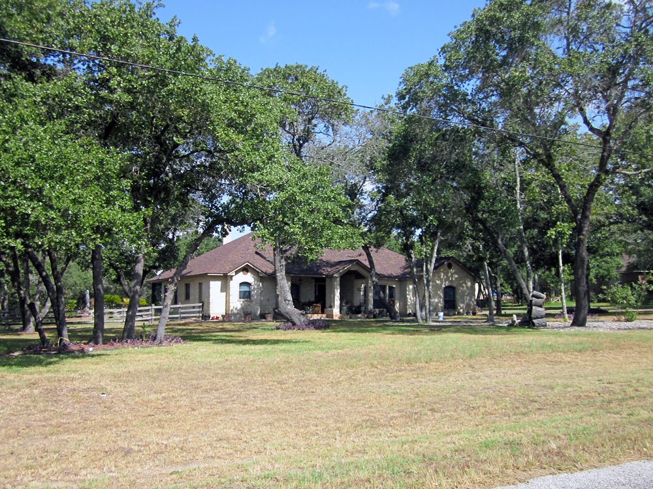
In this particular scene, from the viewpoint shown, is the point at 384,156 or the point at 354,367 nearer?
the point at 354,367

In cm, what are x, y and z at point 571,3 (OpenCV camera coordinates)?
(1014, -1000, 2241)

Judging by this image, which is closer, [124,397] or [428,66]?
[124,397]

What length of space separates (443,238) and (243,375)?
68.9ft

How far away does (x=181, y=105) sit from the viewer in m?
16.1

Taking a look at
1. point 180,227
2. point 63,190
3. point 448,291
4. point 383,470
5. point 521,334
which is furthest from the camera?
point 448,291

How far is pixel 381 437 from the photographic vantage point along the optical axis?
23.4ft

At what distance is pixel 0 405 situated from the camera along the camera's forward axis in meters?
9.32

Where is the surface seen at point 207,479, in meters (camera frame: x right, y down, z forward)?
(-1.21, 2.41, 5.53)

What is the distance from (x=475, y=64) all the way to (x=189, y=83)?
12.9 meters

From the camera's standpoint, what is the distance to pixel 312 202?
672 inches

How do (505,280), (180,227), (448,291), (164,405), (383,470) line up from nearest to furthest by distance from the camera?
1. (383,470)
2. (164,405)
3. (180,227)
4. (448,291)
5. (505,280)

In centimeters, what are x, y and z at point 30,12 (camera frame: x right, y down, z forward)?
(-809, -636, 1477)

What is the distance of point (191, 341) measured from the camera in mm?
20219

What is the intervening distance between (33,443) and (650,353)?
48.8 ft

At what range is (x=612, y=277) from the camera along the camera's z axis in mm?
56281

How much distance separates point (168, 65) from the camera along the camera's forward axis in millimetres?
15711

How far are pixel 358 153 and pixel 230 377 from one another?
19.9m

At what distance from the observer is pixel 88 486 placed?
543 centimetres

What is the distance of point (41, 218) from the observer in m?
11.6

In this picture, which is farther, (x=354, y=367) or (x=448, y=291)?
(x=448, y=291)

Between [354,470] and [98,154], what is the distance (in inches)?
441

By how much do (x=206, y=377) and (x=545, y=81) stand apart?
691 inches
